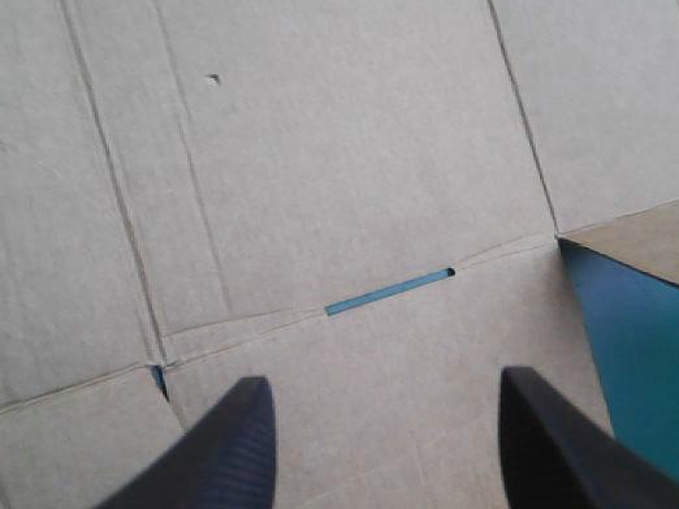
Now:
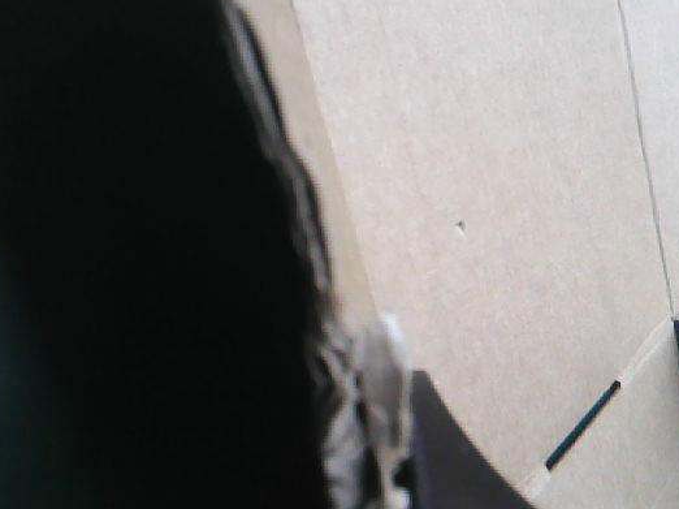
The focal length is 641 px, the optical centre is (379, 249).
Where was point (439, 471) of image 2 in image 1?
on the gripper
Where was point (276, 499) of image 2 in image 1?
on the gripper
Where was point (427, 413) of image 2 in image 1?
on the gripper
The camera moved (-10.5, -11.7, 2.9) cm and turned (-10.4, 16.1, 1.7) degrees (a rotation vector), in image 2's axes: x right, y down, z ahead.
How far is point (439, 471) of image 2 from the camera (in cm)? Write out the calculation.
In image 1: it moves with the camera, so can't triangulate
Depth ≈ 8.2 cm
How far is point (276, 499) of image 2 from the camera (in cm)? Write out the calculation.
In image 1: it moves with the camera, so can't triangulate
Depth ≈ 7.7 cm
